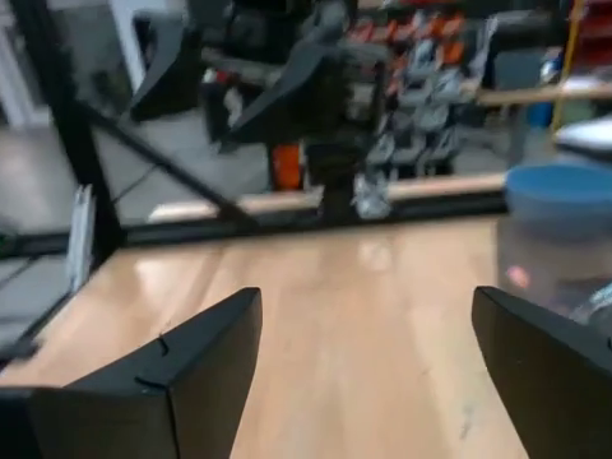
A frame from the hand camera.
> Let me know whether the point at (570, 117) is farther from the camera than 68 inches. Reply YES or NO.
YES.
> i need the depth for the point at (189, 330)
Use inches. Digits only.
3.1
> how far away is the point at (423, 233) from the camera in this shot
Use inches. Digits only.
23.2
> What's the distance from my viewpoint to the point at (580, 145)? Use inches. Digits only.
67.6
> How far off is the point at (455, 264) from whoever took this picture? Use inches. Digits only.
20.0
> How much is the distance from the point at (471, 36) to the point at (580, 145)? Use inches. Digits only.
29.4
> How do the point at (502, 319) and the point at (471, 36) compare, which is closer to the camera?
point at (502, 319)
